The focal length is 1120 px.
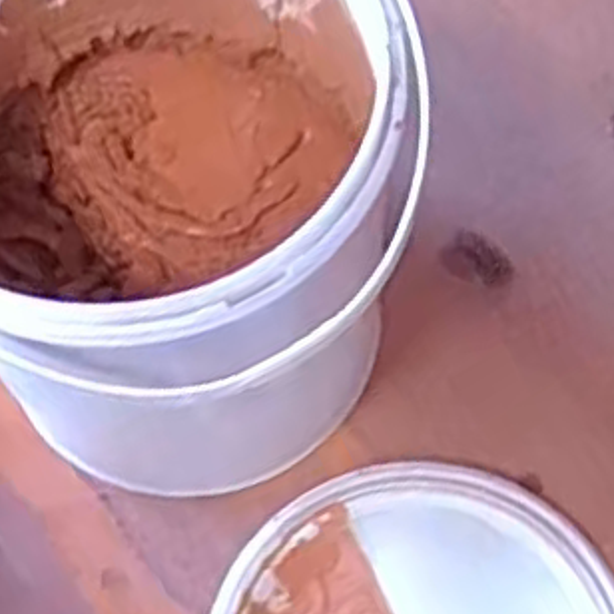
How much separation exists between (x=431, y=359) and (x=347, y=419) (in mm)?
51

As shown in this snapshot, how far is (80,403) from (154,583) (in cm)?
8.7

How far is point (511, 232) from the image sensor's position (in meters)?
0.55

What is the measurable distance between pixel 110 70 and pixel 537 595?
11.19 inches

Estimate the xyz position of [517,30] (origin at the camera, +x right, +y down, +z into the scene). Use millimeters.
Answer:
(109, -142, 602)

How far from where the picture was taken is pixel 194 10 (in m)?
0.47

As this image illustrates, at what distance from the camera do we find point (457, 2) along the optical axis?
2.002ft

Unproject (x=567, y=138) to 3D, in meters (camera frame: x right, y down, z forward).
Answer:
(0.130, -0.083, 0.573)

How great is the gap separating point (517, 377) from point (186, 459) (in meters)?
0.16

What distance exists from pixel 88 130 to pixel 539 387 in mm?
232

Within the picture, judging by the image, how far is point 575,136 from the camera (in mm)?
574

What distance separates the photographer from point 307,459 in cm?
50.4

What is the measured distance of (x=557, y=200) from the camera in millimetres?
559

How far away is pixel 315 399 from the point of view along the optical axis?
50.4 cm

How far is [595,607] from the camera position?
18.06 inches

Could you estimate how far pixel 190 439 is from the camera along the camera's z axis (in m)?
0.49

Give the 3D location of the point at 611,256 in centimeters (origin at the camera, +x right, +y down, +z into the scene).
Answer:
(14.7, -2.4, 55.0)
